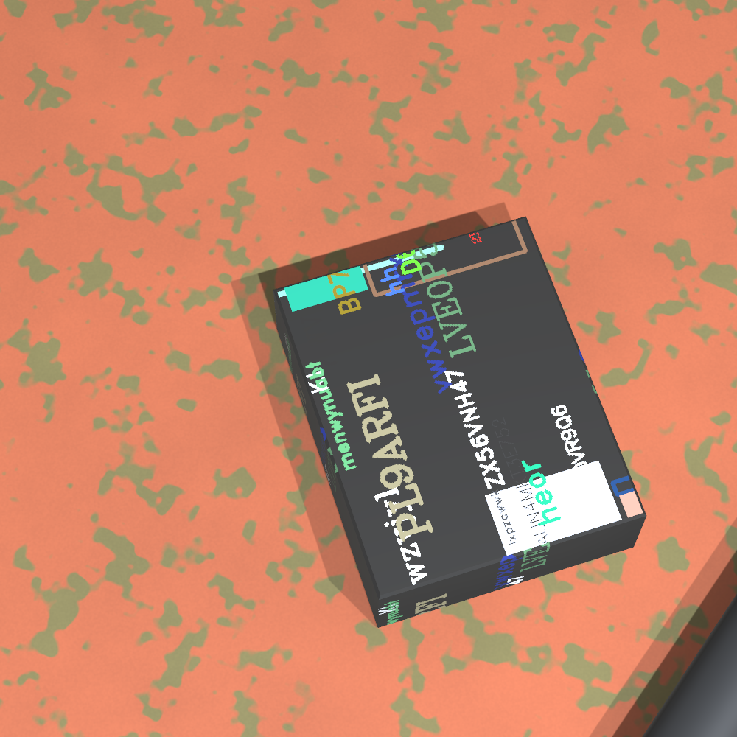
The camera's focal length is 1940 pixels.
how far away is the box at x=456, y=421 from the camera in this shot
Tell me briefly. Roughly 0.505 meters.
What is the direct line distance between the box at x=456, y=421 and the spot at pixel x=398, y=464? Tell me briefly. My estimate is 0.019 meters.
Measure the straight-line distance from the spot at pixel x=319, y=304 to the spot at pixel x=590, y=138. Tell me briefly. Approximately 0.106 meters.
How far is the spot at pixel x=551, y=630 from where the picture was taken? Tell me briefly. The depth is 0.511 meters.
